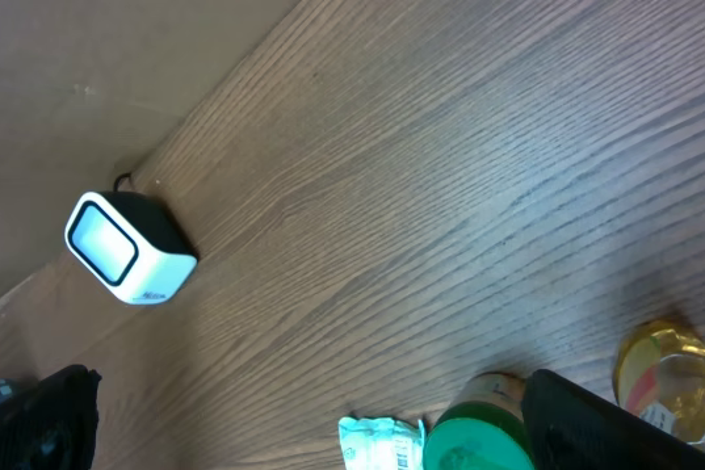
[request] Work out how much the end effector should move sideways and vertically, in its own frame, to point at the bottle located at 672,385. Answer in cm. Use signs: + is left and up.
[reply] (-16.8, -7.8)
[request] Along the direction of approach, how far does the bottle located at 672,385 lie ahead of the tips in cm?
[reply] 8.3
